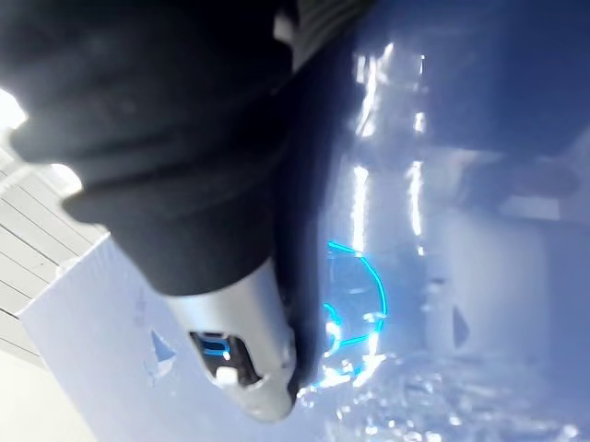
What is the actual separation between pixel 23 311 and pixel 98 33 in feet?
0.796

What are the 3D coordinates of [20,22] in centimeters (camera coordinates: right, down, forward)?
(-8.6, -6.9, 8.8)

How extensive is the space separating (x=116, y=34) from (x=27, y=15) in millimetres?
28

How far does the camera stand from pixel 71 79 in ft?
0.321

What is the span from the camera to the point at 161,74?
90 millimetres

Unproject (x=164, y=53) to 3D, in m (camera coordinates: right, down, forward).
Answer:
(-0.038, -0.055, 0.086)

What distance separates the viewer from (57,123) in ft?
0.351

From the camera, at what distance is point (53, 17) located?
88 mm

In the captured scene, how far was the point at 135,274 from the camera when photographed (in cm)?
21.8

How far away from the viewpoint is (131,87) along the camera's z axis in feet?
0.293

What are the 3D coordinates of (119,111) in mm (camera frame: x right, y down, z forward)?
(-54, -39, 91)

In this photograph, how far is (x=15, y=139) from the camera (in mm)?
114

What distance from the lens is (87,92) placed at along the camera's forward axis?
0.100 m

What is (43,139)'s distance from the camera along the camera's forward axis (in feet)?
0.364
